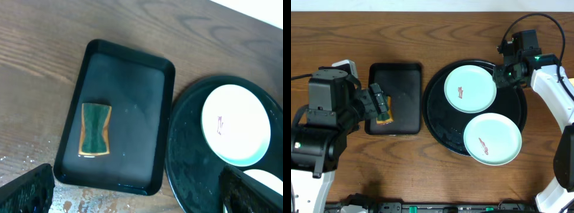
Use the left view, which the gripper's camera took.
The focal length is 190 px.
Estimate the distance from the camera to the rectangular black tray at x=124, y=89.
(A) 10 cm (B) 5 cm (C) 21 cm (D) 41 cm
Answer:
(D)
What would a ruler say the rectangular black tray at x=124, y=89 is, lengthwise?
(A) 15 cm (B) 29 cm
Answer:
(B)
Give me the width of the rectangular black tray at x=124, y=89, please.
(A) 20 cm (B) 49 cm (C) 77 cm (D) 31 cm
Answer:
(A)
